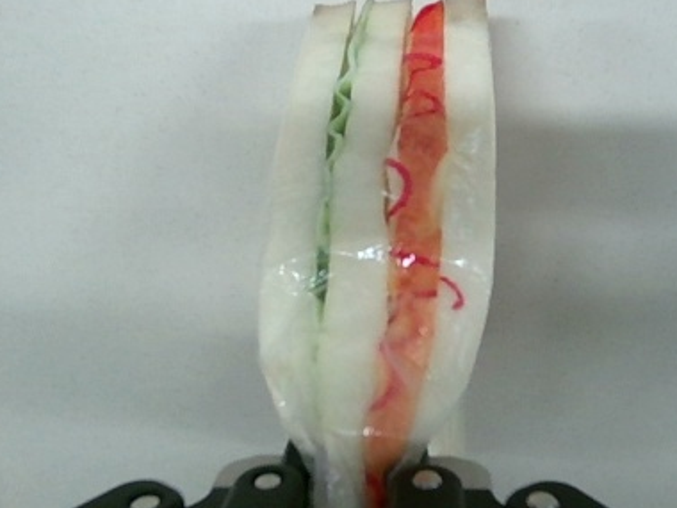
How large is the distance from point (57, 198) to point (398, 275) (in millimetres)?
160

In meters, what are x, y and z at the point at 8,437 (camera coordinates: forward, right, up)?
(0.280, -0.123, -0.068)

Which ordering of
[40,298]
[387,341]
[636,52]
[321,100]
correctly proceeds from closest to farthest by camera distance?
1. [387,341]
2. [321,100]
3. [636,52]
4. [40,298]

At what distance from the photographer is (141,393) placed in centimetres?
26.8

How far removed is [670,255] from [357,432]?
0.151 metres

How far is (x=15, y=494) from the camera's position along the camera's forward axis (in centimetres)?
28.9

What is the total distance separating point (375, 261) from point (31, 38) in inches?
6.31

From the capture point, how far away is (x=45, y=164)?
0.242 meters

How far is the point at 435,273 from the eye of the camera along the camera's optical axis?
12.6 centimetres

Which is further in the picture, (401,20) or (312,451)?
(401,20)

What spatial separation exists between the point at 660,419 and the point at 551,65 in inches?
5.35

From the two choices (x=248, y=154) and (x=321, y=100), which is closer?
(x=321, y=100)

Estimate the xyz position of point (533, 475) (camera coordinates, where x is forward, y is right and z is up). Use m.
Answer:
(0.260, 0.074, -0.083)

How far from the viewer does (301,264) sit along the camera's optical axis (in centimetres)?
13.2

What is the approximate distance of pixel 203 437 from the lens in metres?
0.271

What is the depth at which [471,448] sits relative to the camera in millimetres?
258

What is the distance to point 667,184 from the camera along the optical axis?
0.216 meters
